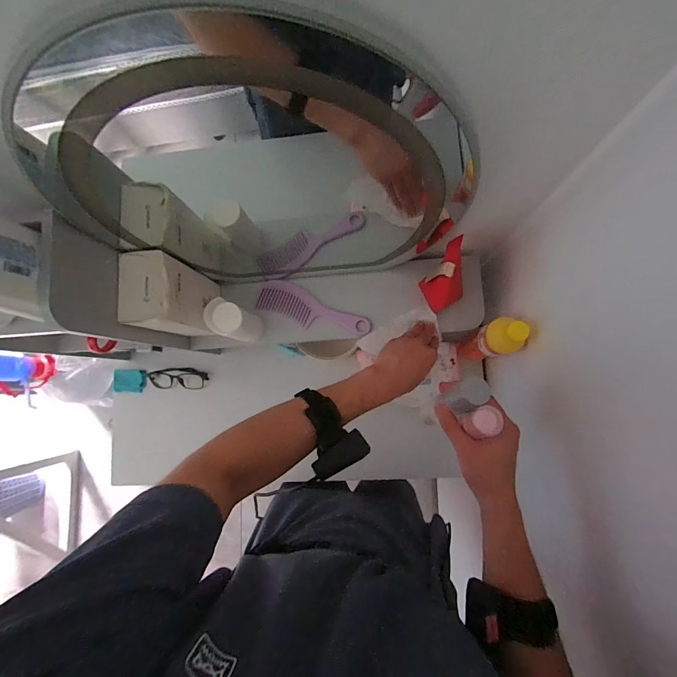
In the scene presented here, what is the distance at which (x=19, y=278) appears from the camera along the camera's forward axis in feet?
1.103

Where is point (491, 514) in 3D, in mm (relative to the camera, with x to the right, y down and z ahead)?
(166, 191, 369)

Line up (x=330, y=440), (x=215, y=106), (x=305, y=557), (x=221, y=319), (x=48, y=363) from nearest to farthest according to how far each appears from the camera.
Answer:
(x=305, y=557)
(x=330, y=440)
(x=221, y=319)
(x=48, y=363)
(x=215, y=106)

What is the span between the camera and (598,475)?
37.2cm

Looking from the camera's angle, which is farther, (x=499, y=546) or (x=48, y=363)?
(x=48, y=363)

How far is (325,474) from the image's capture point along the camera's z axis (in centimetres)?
40.0

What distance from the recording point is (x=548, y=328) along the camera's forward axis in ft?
1.499

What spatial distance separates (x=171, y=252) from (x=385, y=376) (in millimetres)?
341

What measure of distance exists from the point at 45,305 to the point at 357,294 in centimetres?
42.6

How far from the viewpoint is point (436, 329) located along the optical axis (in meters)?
0.567

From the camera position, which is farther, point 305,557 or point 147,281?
point 147,281

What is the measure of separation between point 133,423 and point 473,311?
0.726m

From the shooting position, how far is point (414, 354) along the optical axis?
1.540 ft

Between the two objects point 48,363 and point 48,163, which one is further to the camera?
point 48,363

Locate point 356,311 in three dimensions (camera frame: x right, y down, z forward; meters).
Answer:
(0.032, -0.049, 0.603)

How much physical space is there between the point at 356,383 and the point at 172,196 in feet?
1.195

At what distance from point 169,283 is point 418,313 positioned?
0.385 meters

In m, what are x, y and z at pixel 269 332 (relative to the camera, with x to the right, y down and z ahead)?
(-0.124, -0.010, 0.612)

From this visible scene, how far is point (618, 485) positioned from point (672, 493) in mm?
55

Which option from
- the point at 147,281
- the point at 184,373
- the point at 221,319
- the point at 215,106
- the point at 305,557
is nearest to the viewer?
the point at 305,557

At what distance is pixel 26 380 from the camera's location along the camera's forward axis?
1056 millimetres

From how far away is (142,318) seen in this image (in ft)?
1.468

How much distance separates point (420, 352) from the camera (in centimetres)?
47.4
